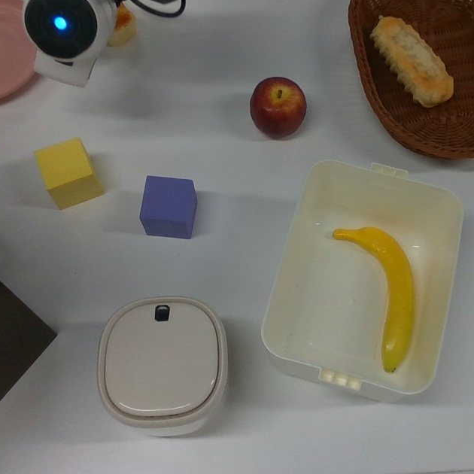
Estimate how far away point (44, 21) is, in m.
0.652
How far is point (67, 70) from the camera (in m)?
0.812
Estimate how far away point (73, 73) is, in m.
0.815
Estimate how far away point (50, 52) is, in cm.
67.1
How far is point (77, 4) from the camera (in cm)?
64.9
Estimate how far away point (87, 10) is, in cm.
65.4
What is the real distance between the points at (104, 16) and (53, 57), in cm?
6.6
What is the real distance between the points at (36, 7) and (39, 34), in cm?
2.6
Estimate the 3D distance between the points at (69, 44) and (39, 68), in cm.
16.5
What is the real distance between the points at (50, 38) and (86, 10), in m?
0.046
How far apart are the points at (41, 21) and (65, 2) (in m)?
0.031
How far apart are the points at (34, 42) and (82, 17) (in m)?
0.055
